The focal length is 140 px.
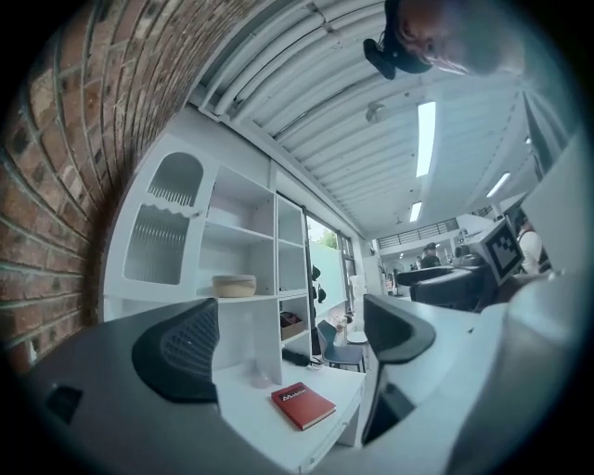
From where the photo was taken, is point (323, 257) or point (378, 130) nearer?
point (378, 130)

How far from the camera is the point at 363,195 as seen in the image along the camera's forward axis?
2.593 metres

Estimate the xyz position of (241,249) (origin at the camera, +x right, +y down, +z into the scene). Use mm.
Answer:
(-354, 91, 866)

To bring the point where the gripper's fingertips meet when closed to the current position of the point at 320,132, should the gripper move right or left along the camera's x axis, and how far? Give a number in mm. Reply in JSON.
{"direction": "right", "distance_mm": 264}

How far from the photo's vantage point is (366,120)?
46.22 inches

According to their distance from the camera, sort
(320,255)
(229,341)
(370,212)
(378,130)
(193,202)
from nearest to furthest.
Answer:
(193,202), (229,341), (378,130), (320,255), (370,212)

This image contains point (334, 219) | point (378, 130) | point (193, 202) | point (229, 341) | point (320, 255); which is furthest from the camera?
point (334, 219)

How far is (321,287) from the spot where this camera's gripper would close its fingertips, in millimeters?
2363

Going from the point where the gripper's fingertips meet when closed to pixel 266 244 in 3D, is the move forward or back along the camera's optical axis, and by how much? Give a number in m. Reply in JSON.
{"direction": "forward", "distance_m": 0.695}

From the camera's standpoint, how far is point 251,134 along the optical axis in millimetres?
1167

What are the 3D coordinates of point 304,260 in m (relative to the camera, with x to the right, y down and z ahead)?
(0.058, 0.176, 0.964)

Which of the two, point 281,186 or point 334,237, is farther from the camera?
point 334,237

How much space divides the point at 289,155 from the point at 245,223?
3.814ft

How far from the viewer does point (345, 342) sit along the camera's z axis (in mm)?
1577

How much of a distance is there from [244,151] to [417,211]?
3.564 metres

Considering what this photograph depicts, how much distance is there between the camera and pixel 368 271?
3507 mm

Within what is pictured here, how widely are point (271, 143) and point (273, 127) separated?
17.9 centimetres

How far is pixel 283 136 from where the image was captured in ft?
4.547

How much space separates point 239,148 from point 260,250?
100.5 centimetres

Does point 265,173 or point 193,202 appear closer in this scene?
point 193,202

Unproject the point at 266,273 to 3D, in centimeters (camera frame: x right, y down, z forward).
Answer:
(-16.6, 21.3, 75.5)

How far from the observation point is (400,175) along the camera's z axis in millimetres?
2003

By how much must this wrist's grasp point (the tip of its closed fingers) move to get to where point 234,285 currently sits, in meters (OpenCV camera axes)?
(-0.283, 0.169, 0.460)

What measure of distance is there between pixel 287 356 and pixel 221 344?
447 mm

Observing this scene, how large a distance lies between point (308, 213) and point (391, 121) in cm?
182.1

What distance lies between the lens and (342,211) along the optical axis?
2.905m

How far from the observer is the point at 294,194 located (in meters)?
1.978
